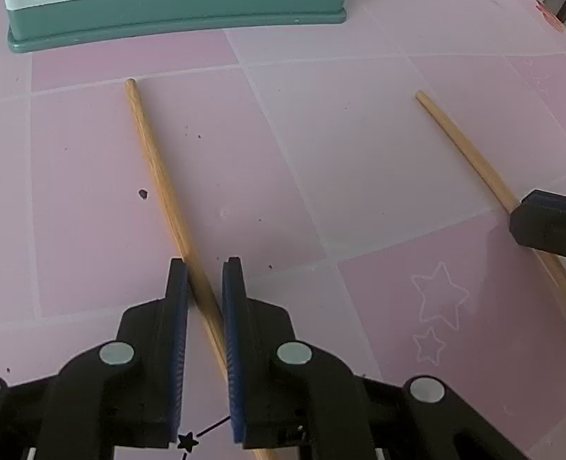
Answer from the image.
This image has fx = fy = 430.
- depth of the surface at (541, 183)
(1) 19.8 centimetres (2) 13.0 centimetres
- 1
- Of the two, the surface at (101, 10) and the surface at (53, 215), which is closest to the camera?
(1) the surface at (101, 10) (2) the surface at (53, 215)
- 2
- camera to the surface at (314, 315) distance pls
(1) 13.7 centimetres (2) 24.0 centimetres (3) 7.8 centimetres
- 1
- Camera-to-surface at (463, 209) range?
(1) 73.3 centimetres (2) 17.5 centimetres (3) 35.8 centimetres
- 2
